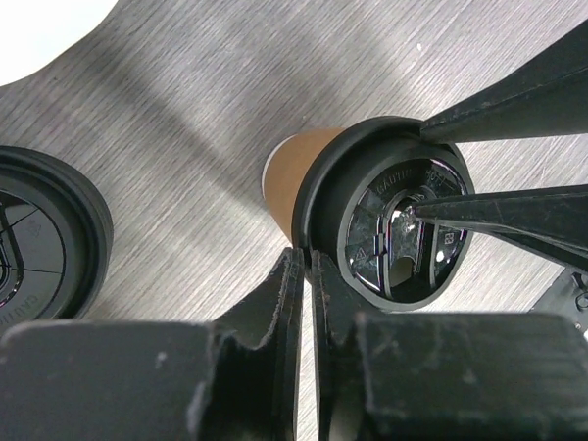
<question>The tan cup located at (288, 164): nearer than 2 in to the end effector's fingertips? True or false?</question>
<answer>False</answer>
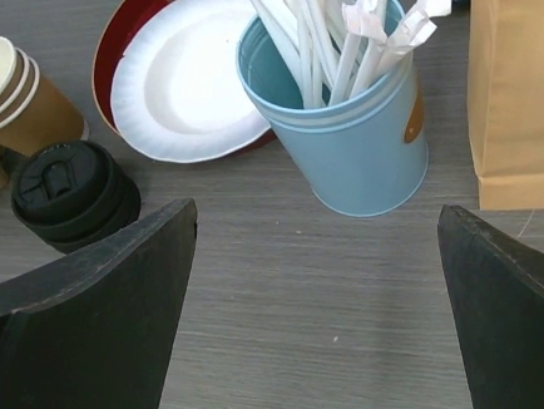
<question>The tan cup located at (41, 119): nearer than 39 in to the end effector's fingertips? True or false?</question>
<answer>True</answer>
